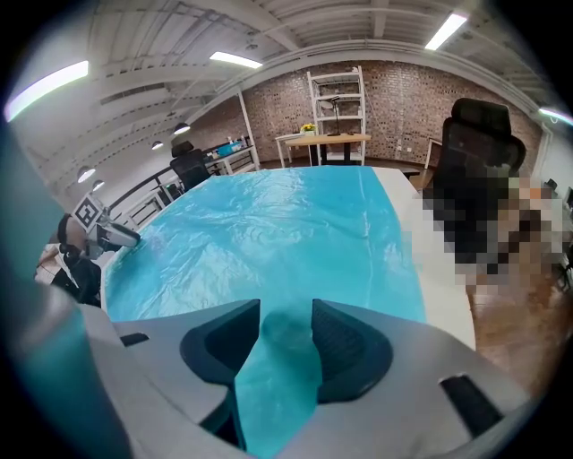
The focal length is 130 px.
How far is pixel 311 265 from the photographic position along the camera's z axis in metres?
0.144

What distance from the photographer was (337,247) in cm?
15.4

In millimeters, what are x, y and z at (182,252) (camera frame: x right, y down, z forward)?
(-196, 39, 209)

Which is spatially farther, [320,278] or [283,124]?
[283,124]

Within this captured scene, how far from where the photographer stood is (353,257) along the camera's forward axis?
13.9 centimetres

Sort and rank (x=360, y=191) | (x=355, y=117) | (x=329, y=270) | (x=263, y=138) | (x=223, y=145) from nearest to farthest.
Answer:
1. (x=329, y=270)
2. (x=360, y=191)
3. (x=355, y=117)
4. (x=223, y=145)
5. (x=263, y=138)

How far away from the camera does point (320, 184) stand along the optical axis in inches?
11.36

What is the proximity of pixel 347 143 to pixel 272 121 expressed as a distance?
2981 mm

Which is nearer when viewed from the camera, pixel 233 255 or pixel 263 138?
pixel 233 255

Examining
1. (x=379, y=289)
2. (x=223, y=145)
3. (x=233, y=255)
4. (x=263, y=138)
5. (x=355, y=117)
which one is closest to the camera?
(x=379, y=289)

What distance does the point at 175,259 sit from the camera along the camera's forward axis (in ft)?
0.645

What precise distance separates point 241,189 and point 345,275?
1.118 ft

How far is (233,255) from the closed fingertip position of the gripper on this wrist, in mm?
103

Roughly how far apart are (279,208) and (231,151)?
2.665 meters

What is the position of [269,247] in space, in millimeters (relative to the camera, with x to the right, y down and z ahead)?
(-26, 22, 178)

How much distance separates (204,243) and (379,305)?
263 mm

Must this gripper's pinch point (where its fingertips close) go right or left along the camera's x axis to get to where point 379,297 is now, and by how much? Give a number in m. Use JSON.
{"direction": "right", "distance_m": 0.088}

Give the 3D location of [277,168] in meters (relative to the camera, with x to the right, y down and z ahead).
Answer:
(-0.282, -1.655, 3.323)

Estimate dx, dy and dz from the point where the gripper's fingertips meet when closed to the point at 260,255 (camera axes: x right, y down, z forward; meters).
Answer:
(-0.029, -0.021, 0.064)

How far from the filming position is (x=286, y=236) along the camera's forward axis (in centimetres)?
18.4

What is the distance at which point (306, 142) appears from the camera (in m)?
1.159

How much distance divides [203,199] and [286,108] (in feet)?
12.830

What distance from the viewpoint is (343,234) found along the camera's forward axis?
0.166 m

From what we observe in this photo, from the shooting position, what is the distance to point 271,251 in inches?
6.78

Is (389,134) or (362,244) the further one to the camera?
(389,134)

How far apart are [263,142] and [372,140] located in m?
3.018
